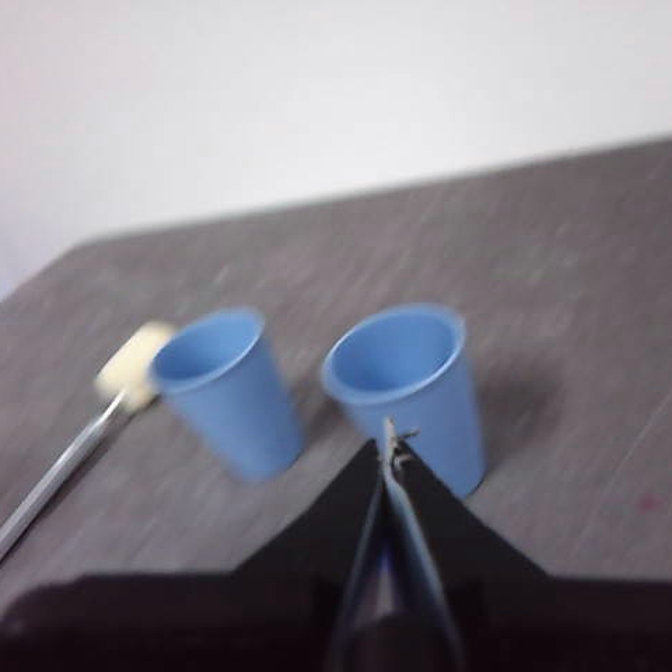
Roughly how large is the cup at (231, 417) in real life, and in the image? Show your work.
Physical span ≈ 12.2 cm
Edges: (199, 321), (252, 480)
Apparent span = sqrt((252 - 199)^2 + (480 - 321)^2) = 168 px
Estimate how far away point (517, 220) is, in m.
0.651
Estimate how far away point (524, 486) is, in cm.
38.4
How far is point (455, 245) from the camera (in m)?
0.653
